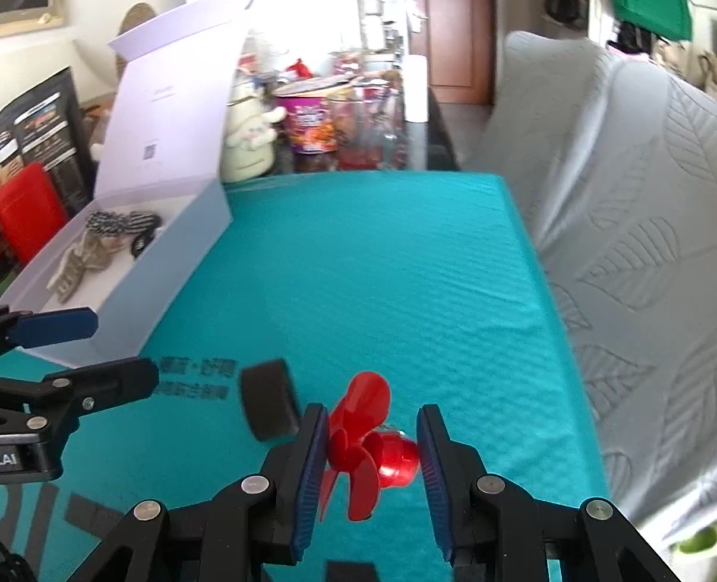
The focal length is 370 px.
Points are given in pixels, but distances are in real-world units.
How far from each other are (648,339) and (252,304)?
0.352m

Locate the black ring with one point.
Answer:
(268, 400)

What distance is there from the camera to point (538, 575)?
42mm

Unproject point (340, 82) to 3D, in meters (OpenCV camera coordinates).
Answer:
(-0.028, -0.303, 0.471)

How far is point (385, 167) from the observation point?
0.408m

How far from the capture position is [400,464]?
99mm

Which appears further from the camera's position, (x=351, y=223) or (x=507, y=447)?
(x=351, y=223)

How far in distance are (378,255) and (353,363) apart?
0.107m

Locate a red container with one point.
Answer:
[28, 210]

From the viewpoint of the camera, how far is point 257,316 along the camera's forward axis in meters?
0.270

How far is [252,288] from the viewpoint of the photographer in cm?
29.4

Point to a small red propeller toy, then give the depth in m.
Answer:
[366,442], 0.101 m

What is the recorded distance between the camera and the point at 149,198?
1.265 feet

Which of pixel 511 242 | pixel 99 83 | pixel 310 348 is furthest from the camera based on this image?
pixel 99 83

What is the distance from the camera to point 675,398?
0.212 meters

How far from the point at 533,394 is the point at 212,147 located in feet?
1.225

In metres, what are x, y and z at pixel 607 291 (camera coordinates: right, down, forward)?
(0.259, -0.004, 0.318)

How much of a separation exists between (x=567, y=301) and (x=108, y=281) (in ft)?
1.697

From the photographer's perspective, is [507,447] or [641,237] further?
[641,237]

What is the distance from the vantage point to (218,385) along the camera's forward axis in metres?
0.226

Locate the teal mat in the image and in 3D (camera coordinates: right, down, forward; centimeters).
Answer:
(357, 269), at (-0.1, -1.7, 29.3)
